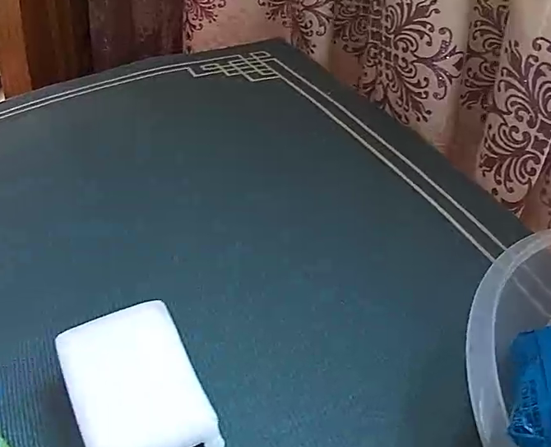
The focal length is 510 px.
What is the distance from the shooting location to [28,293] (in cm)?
23.1

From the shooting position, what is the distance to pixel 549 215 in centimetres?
28.7

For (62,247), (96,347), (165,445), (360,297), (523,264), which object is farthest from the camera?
(62,247)

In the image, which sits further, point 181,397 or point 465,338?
point 465,338

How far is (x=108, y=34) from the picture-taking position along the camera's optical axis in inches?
31.70

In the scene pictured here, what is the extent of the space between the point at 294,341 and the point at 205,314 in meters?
0.043

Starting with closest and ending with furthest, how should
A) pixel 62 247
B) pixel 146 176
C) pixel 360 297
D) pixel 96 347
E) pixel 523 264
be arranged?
1. pixel 96 347
2. pixel 523 264
3. pixel 360 297
4. pixel 62 247
5. pixel 146 176

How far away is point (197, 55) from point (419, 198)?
294 mm

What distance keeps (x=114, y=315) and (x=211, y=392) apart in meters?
0.049

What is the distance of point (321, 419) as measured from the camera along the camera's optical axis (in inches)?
7.07

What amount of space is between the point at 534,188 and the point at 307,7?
281 mm

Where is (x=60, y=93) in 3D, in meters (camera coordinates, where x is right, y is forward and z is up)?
(-0.195, 0.426, 0.128)

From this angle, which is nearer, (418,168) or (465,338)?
(465,338)

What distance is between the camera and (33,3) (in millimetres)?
535

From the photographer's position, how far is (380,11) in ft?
1.159

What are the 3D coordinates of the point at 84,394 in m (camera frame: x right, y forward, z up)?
(-0.066, 0.156, -0.054)

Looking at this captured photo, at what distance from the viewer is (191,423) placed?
15.2cm

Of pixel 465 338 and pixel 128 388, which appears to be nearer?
pixel 128 388

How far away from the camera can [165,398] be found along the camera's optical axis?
0.156 m

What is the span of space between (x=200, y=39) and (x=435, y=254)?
49.7 cm

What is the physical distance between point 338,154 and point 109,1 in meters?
0.642

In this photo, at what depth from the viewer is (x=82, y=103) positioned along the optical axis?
1.324 ft

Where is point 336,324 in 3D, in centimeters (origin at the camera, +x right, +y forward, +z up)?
(2.7, 21.9, -4.4)
